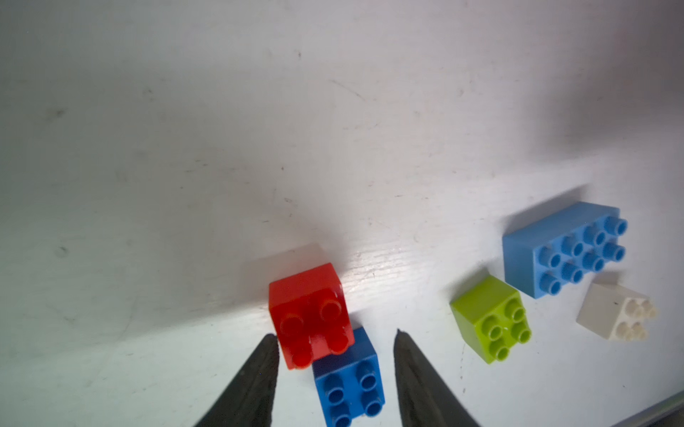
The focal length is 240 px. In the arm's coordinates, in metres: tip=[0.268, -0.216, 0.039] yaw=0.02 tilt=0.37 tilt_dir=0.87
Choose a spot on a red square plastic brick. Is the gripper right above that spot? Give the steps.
Red square plastic brick: pixel (310, 314)
Going straight down, the gripper lands at: (335, 333)
Error right in the image ≈ -0.010 m
Error up in the image ≈ 0.009 m
Image right, in the arm's axes = (cos(yaw), sin(yaw)) = (cos(0.02), sin(0.02)) = (1.000, 0.020)
Image up, in the arm's axes = (-sin(yaw), cos(yaw)) = (-0.020, 1.000)
Move = error right · image right + error up · image up = -0.010 · (1.000, 0.020) + 0.009 · (-0.020, 1.000) = (-0.010, 0.009) m
Goal = tip + move = (0.268, -0.216) + (-0.010, 0.009) = (0.258, -0.207) m
Length of the move = √((-0.010)² + 0.009²) = 0.013 m
Lined up (within 0.02 m)? 0.013 < 0.02, so yes
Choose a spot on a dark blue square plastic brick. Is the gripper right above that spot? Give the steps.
Dark blue square plastic brick: pixel (348, 378)
Going straight down, the gripper lands at: (335, 333)
Error right in the image ≈ 0.007 m
Error up in the image ≈ -0.026 m
Image right, in the arm's axes = (cos(yaw), sin(yaw)) = (cos(0.02), sin(0.02)) = (1.000, 0.020)
Image up, in the arm's axes = (-sin(yaw), cos(yaw)) = (-0.020, 1.000)
Move = error right · image right + error up · image up = 0.007 · (1.000, 0.020) + (-0.026) · (-0.020, 1.000) = (0.008, -0.026) m
Goal = tip + move = (0.268, -0.216) + (0.008, -0.026) = (0.276, -0.242) m
Length of the move = √(0.008² + (-0.026)²) = 0.027 m
Lined up (within 0.02 m)? 0.027 ≥ 0.02, so no
